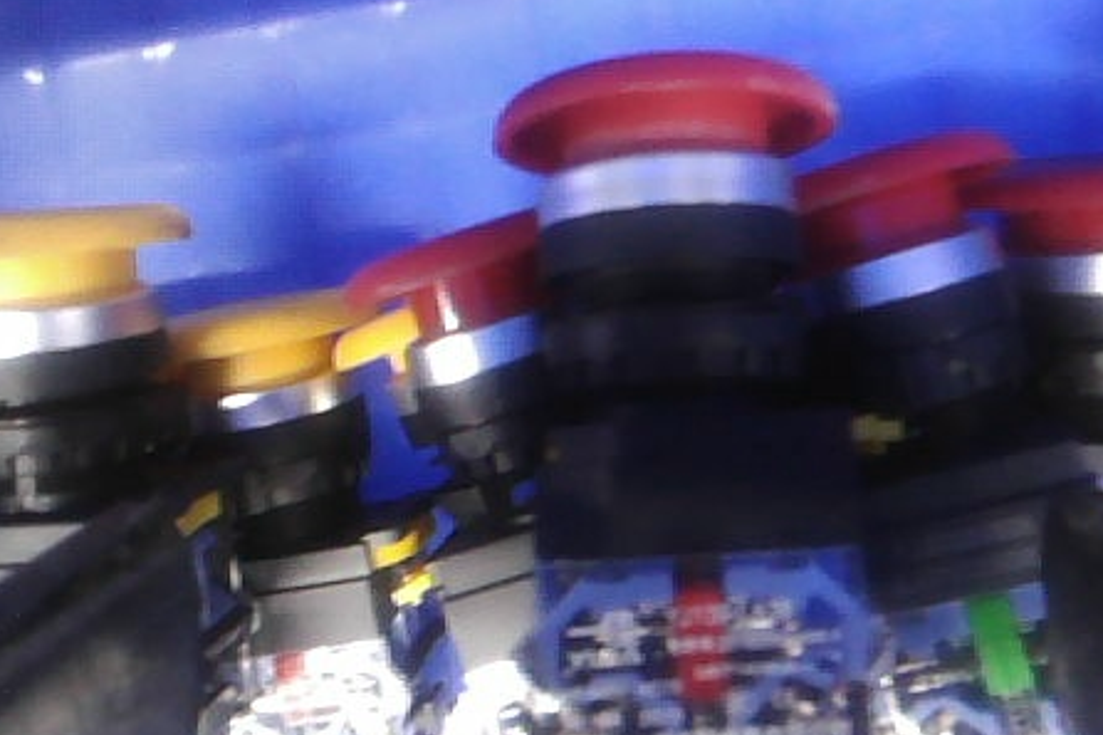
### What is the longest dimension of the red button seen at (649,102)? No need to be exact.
4 cm

